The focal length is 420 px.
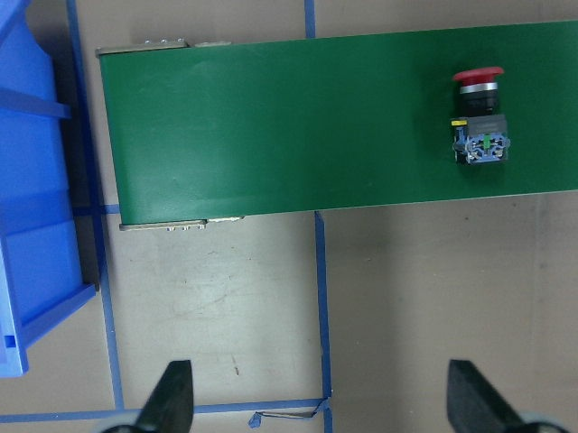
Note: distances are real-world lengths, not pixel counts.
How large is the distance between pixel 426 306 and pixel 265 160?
0.251 m

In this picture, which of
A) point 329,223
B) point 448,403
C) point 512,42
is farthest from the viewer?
point 329,223

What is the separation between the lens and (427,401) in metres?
0.488

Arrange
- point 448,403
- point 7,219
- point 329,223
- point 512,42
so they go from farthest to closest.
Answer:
point 329,223, point 512,42, point 7,219, point 448,403

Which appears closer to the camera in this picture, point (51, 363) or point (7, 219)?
point (7, 219)

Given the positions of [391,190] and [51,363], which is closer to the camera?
[391,190]

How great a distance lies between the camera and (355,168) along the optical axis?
37.9 centimetres

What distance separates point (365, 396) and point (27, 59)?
1.607ft

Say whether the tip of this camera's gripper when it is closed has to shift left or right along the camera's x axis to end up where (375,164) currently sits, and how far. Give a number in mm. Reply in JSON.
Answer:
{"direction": "right", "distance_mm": 63}

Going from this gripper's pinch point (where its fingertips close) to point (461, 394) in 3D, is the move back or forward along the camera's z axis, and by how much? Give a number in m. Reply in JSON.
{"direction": "back", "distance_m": 0.026}

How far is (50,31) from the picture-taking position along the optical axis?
1.389 feet

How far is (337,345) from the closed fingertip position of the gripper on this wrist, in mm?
330

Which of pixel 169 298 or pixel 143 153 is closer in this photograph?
pixel 143 153

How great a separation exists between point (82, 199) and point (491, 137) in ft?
1.335

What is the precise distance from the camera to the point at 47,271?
39.0 cm

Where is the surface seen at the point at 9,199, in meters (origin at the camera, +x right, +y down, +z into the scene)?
(-0.230, -0.015, 0.341)

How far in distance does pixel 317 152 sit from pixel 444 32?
151 millimetres

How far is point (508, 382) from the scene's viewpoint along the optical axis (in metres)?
0.486

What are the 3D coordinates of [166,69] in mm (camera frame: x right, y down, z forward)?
(-109, -130, 365)

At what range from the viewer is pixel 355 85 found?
1.212ft

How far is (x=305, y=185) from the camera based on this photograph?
38.1 centimetres

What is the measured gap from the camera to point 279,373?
0.480m

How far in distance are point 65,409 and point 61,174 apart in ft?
0.895

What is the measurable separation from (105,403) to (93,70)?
1.214 ft

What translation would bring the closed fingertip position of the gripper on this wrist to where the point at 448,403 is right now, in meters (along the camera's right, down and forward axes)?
(0.042, 0.008, -0.014)

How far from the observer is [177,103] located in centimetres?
37.0

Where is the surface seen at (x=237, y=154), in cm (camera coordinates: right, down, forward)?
(-4.9, -5.7, 37.7)
